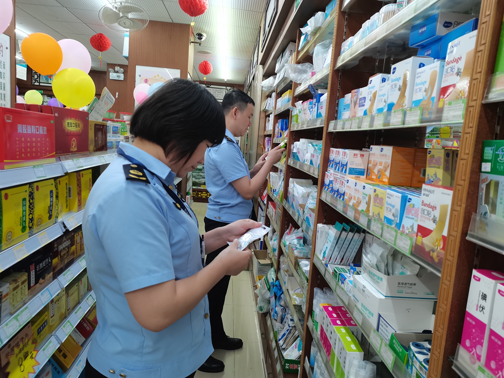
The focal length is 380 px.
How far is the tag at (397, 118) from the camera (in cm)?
95.2
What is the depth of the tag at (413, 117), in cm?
86.8
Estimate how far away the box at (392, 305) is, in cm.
111.6
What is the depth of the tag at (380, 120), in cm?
106.6
